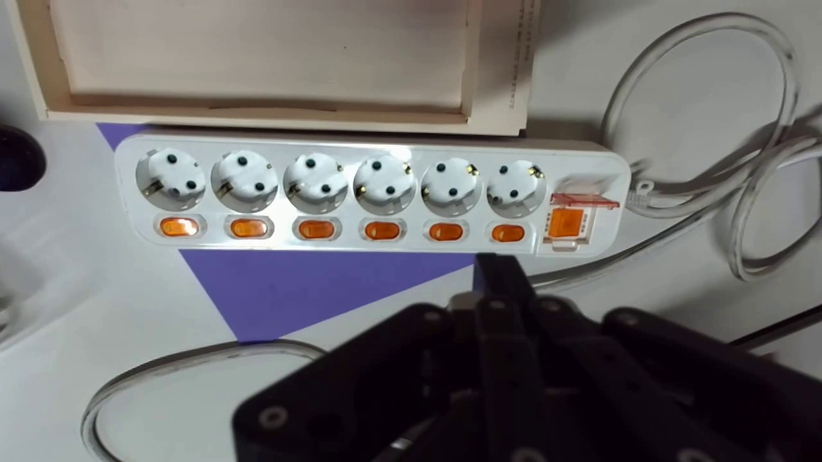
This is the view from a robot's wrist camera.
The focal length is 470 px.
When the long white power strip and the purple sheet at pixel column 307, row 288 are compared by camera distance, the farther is the purple sheet.
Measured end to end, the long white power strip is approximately 318 millimeters.
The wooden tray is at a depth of 280 millimeters.
